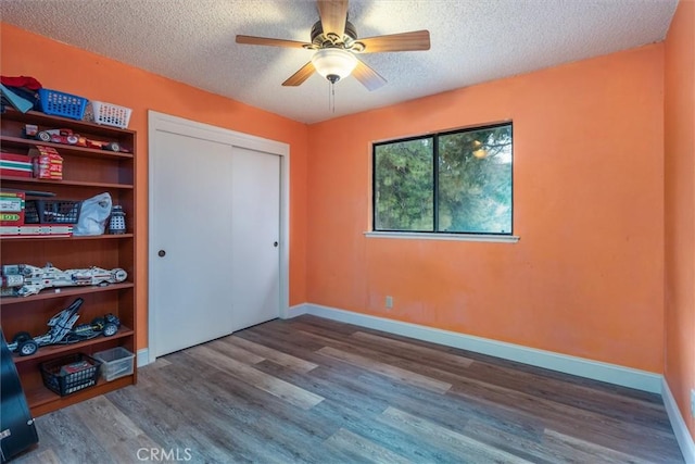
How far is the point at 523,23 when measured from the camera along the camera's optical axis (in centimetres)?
207

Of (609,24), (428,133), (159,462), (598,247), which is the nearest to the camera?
(159,462)

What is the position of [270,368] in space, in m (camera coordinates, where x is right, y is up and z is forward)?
(-0.63, -1.12, 2.70)

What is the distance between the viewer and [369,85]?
2.33 meters

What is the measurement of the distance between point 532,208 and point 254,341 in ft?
9.42

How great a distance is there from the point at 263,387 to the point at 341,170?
8.31 ft

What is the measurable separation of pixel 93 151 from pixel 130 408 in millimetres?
1730

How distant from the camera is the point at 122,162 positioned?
258cm

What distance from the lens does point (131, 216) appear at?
8.07ft

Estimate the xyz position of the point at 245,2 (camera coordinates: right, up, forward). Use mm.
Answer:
(-589, 1329, 1902)

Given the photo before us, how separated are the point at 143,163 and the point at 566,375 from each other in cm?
383

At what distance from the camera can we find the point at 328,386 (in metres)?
2.42

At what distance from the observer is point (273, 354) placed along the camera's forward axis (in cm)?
298

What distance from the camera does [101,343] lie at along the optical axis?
254cm

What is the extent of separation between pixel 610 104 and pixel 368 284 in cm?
267

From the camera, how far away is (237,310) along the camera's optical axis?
3623 mm

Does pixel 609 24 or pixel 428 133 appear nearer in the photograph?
pixel 609 24

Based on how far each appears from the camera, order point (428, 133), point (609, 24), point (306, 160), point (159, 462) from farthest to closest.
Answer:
point (306, 160) > point (428, 133) > point (609, 24) > point (159, 462)

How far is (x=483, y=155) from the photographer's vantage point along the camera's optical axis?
3.06 metres

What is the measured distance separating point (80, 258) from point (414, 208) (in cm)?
293

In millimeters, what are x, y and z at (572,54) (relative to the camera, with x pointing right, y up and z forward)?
(1687, 1325, 2455)

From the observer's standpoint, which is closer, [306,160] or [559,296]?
[559,296]

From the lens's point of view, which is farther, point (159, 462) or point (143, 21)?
point (143, 21)
